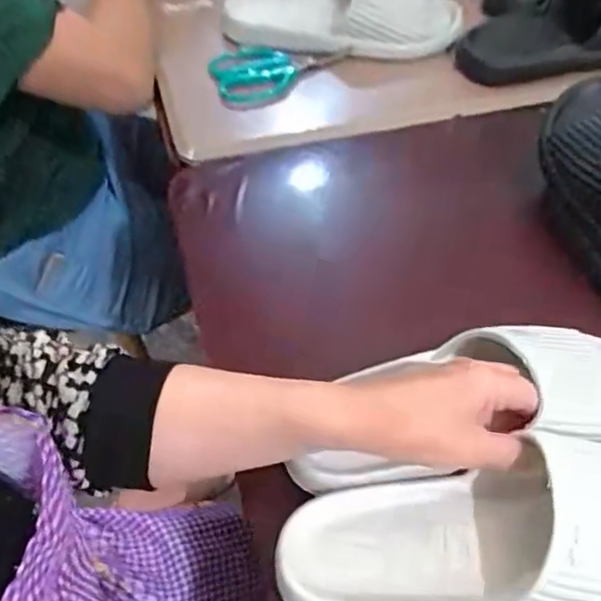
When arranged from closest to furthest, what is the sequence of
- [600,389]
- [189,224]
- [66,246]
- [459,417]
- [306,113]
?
[459,417]
[600,389]
[189,224]
[306,113]
[66,246]

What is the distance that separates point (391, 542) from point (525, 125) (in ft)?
1.552

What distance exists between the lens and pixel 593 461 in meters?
0.363

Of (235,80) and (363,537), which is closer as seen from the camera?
(363,537)

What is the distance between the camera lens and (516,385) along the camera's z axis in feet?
1.191

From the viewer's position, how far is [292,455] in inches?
15.27

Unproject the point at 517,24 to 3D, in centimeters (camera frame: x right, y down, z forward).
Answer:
(25.4, -30.6, 75.8)

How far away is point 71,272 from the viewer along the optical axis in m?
0.914

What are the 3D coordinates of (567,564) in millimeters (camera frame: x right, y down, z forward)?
(145, 144, 307)

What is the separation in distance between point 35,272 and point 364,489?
2.192 ft

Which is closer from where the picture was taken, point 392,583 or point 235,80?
point 392,583

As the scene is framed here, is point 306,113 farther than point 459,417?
Yes

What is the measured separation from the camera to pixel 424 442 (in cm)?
34.3

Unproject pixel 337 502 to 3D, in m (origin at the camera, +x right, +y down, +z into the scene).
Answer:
(0.024, 0.129, 0.380)

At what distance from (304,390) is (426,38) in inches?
20.24

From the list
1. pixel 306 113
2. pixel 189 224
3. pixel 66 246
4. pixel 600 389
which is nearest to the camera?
pixel 600 389

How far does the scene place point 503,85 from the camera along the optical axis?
72.6cm

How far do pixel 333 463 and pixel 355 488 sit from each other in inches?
0.99

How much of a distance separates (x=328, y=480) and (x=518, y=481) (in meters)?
0.126

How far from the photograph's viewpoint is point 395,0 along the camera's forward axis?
0.733 meters

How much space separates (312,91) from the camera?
0.701 metres

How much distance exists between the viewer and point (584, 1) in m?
0.745

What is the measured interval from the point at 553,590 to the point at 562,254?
1.179ft
